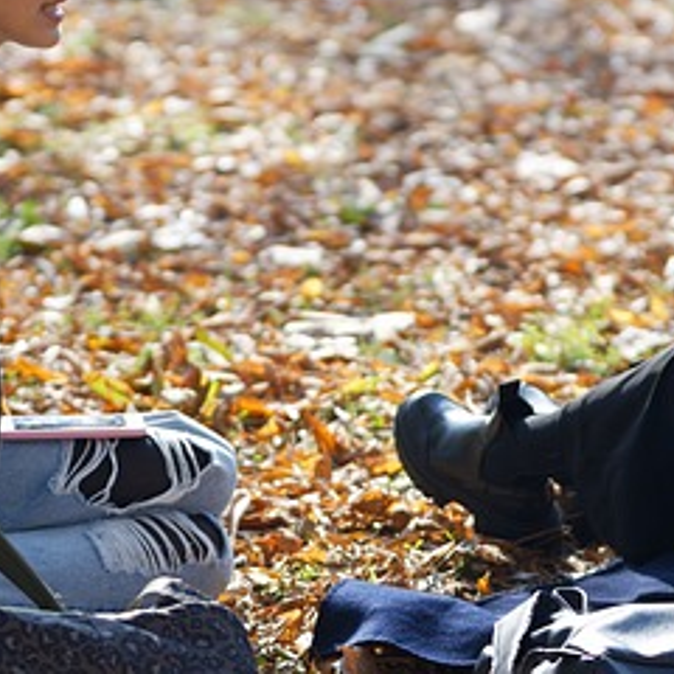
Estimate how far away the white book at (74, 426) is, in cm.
813.2
